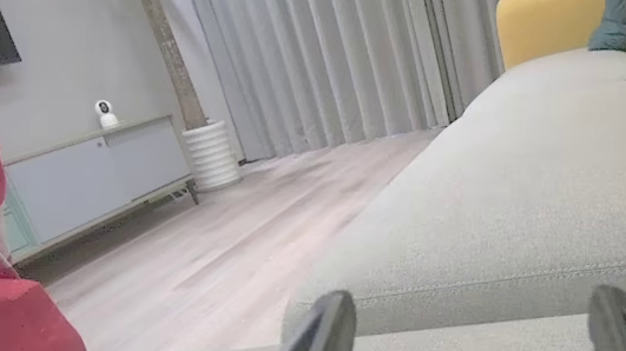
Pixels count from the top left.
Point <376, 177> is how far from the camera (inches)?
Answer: Roughly 109.8 inches.
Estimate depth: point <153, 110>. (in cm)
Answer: That's 377.5 centimeters.
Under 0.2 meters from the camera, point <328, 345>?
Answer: yep
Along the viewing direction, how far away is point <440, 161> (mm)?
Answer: Somewhere near 1013 millimeters.
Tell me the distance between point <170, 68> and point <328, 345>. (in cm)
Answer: The distance is about 380.6 centimeters.
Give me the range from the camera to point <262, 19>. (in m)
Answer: Roughly 4.164 meters.
